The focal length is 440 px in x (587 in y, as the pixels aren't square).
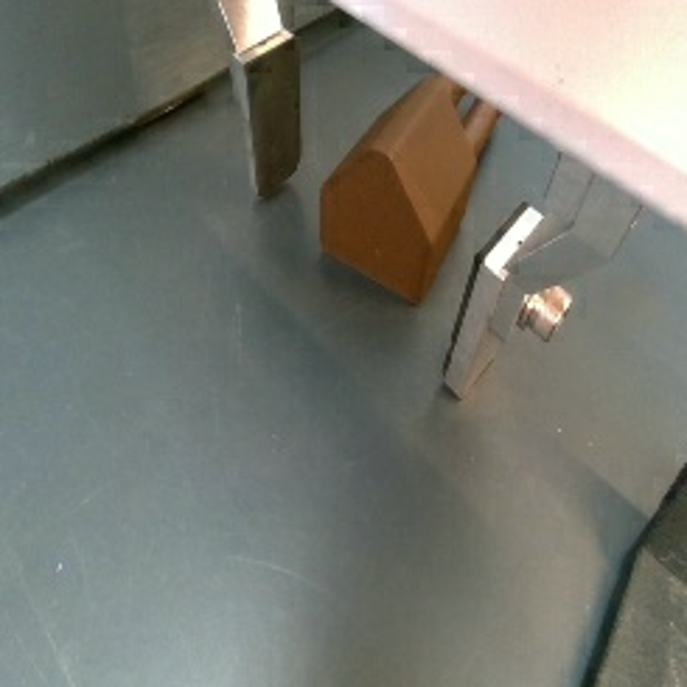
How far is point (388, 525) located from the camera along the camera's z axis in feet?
0.361

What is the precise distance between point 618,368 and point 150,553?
0.462ft

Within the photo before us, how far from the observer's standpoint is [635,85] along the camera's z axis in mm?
62

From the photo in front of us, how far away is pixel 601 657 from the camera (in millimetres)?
94

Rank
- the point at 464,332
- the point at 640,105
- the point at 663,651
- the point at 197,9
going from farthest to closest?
the point at 197,9
the point at 464,332
the point at 663,651
the point at 640,105

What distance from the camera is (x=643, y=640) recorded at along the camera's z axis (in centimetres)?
9.4

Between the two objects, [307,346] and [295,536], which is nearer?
[295,536]

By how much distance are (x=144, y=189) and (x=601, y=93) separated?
6.24 inches

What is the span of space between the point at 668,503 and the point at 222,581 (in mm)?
104

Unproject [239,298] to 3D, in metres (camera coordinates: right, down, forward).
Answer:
(-0.034, -0.011, 0.145)

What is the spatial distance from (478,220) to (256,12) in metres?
0.097

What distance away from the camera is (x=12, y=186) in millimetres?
157

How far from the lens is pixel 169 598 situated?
99mm

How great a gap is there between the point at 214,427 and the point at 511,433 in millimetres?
83

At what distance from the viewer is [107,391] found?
12.5 cm

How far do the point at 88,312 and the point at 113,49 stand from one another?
0.091 m

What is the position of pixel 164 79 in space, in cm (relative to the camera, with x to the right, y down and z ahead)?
(-7.8, -8.6, 18.7)

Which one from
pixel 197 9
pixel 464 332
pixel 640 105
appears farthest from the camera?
pixel 197 9

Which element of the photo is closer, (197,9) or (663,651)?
(663,651)

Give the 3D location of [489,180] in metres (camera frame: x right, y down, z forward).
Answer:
(0.061, -0.051, 0.184)

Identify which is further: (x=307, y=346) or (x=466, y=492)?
(x=307, y=346)

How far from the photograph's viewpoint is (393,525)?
11.0 centimetres

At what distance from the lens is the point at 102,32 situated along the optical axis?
0.173 metres
